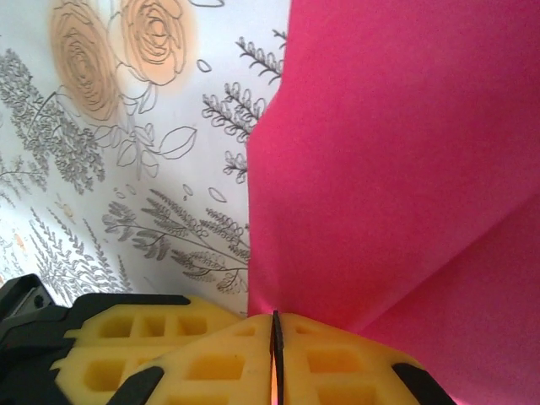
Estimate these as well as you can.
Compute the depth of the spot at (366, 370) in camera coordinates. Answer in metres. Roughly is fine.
0.06 m
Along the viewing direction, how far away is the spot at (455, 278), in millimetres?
68 mm
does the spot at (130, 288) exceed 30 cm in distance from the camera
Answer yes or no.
no
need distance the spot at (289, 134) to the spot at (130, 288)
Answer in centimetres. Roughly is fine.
14 cm
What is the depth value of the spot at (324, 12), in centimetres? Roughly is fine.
6 cm
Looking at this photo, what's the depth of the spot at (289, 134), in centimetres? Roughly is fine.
8 cm
